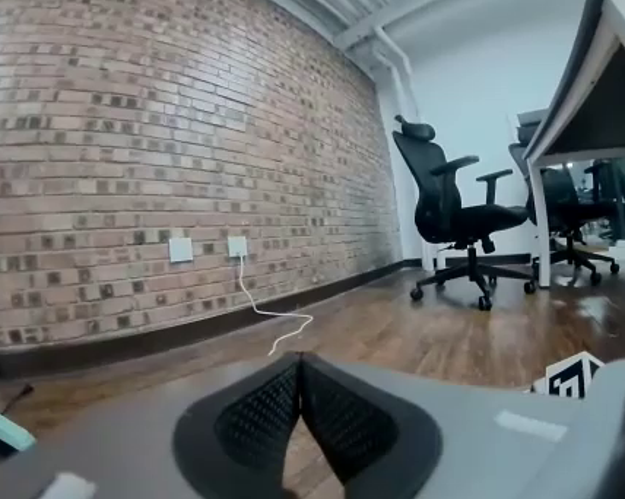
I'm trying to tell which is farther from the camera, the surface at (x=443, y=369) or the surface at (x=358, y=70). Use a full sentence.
Out of the surface at (x=443, y=369) and the surface at (x=358, y=70), the one further from the camera is the surface at (x=358, y=70).

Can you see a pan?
no

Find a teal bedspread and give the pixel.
This photo doesn't show any teal bedspread.

